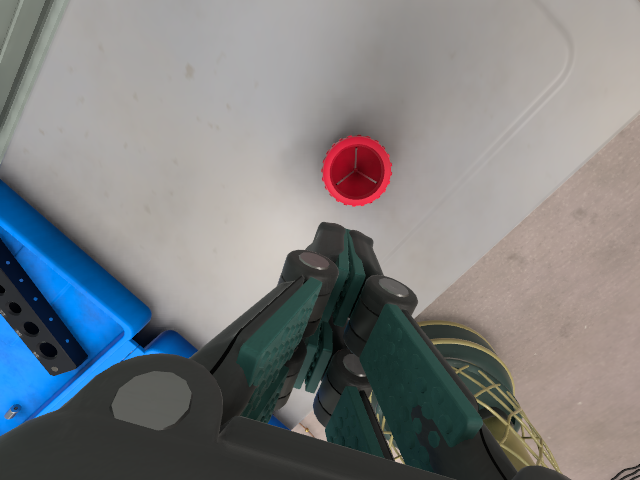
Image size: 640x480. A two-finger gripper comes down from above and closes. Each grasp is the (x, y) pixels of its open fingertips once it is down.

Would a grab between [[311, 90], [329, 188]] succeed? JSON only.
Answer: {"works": false, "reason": "finger_hits_object"}

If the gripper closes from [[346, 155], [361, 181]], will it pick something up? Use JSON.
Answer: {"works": false, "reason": "too_narrow"}

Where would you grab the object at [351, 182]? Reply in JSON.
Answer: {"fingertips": [[317, 191], [393, 141]]}

